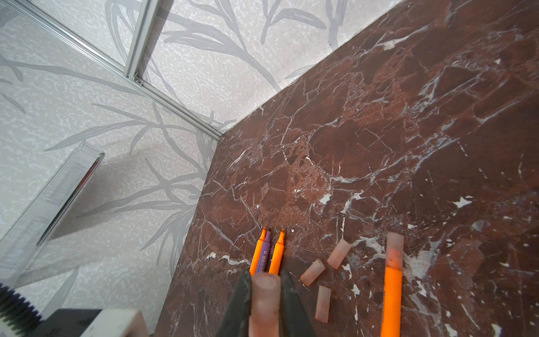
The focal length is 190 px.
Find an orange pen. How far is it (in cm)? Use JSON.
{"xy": [279, 246], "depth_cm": 32.7}
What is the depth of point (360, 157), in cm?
29.7
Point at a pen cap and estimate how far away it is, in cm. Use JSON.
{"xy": [395, 239], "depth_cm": 21.4}
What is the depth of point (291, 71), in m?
0.584
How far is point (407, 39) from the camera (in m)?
0.324
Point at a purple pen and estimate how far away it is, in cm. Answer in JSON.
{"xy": [262, 254], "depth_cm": 34.7}
